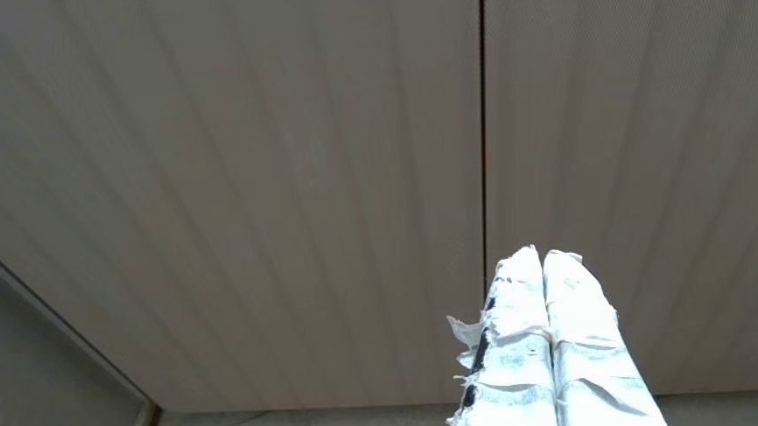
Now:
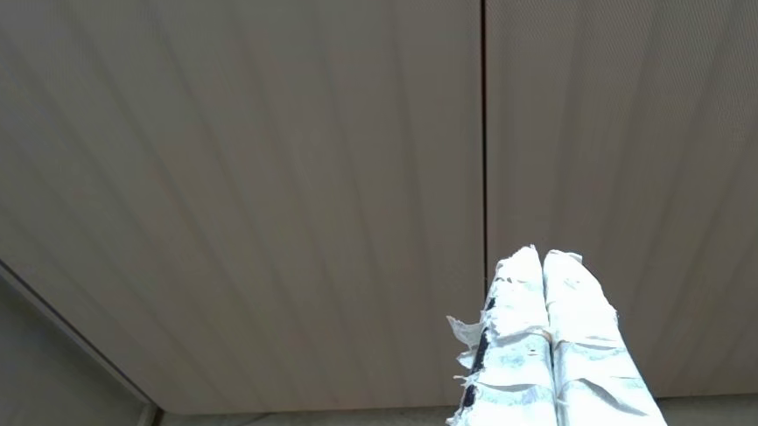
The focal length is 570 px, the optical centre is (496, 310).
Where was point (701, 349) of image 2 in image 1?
[701, 347]
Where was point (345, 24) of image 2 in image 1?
[340, 21]
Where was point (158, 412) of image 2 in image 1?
[157, 410]
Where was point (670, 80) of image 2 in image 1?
[669, 78]
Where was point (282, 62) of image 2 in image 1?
[277, 60]
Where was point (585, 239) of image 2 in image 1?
[584, 237]
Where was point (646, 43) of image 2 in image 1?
[645, 40]
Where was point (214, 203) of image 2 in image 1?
[210, 202]
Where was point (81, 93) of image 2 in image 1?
[75, 91]
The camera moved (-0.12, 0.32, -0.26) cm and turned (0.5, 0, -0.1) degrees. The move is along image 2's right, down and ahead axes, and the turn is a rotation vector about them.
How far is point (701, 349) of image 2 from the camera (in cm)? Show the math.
In image 1: (701, 347)
Lens distortion: small
With the camera's turn undone = (701, 347) rotated by (-0.5, 0, 0.1) degrees = (701, 352)
Disparity in y = 352 - 349 = 3 px, too small to triangulate
Depth ~ 67.7 cm
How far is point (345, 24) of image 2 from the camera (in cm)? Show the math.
In image 1: (340, 21)
Lens distortion: small
With the camera's turn undone = (340, 21) rotated by (-0.5, 0, 0.1) degrees = (341, 27)
Disparity in x = 341 - 345 = -4 px, too small to triangulate
Depth ~ 33.1 cm
